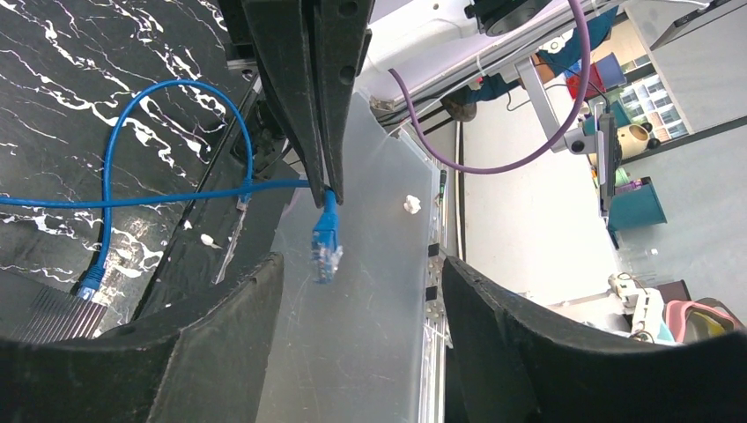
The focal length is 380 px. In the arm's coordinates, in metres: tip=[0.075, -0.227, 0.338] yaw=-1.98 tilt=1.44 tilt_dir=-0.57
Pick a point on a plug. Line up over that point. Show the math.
Plug: at (326, 247)
Going straight down, the gripper lands at: (73, 344)
Error right in the picture ~ -0.010 m (as if seen from straight overhead; perspective puts the point's pixel right of the landing spot)
Error up in the picture ~ 0.005 m
Picture right, in the arm's axes = (cos(yaw), sin(yaw)) = (cos(-1.98), sin(-1.98)) = (-0.398, -0.917)
Picture up, in the arm's axes = (-sin(yaw), cos(yaw)) = (0.917, -0.398)
Move = error right * picture right + error up * picture up = -0.010 * (-0.398, -0.917) + 0.005 * (0.917, -0.398) = (0.009, 0.007) m
New position = tip + move = (0.075, -0.227) + (0.009, 0.007) = (0.084, -0.220) m
Distance to move = sqrt(0.009**2 + 0.007**2) = 0.011 m
Lined up before the move (within 0.02 m)? 0.011 < 0.02, so yes
